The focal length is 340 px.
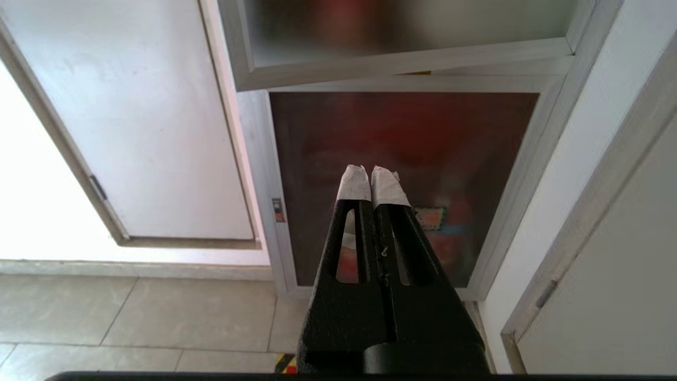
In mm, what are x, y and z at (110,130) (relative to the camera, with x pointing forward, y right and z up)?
(1038, -703, 187)

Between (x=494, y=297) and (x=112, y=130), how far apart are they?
4.247 ft

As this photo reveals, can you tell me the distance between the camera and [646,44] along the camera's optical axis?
0.517 meters

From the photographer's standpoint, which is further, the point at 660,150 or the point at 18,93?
the point at 18,93

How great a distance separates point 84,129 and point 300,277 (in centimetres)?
80.9

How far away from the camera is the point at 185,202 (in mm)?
1218

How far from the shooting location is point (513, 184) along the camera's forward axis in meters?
0.836

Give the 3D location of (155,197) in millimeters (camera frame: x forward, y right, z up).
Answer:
(1208, -657, -21)

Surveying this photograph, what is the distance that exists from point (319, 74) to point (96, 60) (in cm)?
73.1

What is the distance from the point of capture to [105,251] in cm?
136.5

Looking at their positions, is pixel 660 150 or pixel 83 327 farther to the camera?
pixel 83 327

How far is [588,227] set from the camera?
2.215 ft

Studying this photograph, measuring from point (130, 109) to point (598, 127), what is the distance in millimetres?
1153

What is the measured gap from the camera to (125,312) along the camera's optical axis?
1.316 meters

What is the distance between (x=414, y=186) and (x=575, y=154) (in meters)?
0.343

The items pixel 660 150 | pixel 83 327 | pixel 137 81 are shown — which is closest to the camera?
pixel 660 150

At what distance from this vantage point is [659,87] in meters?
0.500

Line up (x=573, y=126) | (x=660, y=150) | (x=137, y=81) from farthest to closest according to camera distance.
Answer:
(x=137, y=81), (x=573, y=126), (x=660, y=150)

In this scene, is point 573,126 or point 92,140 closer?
point 573,126

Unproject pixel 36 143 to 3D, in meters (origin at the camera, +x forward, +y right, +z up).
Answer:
(1.045, -0.941, 0.148)

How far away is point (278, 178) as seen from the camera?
852 millimetres

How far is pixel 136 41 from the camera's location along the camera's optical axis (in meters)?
0.869

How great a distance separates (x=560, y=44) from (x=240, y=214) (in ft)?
3.449
